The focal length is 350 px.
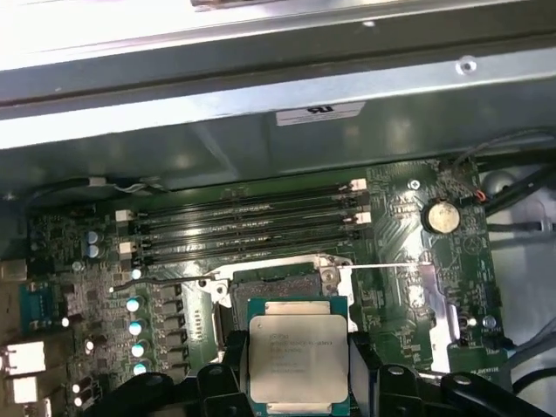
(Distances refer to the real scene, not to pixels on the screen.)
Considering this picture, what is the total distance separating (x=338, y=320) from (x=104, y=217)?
0.556ft

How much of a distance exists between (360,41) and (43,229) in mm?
239

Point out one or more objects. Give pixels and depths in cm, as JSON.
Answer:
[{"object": "case wall", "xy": [262, 130], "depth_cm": 13.2}, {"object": "cpu", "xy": [298, 355], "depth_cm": 14.9}]

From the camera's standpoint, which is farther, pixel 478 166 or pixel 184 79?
pixel 478 166

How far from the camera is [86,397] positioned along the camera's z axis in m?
0.21

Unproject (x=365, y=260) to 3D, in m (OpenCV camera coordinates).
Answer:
(0.057, 0.034, 0.226)

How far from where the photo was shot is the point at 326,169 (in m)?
0.23

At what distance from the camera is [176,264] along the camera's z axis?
227 millimetres

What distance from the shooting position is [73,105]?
3.23 inches

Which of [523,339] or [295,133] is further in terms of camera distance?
[523,339]

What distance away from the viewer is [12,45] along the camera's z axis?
263 millimetres

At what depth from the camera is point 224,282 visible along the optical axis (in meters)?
0.22

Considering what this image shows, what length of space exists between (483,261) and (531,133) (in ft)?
0.27

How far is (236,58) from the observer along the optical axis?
81 mm

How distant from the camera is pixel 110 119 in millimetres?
82

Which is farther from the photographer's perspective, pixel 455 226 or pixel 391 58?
pixel 455 226

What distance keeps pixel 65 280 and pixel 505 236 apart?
30.3 cm

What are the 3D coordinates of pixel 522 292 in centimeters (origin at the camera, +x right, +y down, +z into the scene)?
(16.9, 5.8, 23.6)
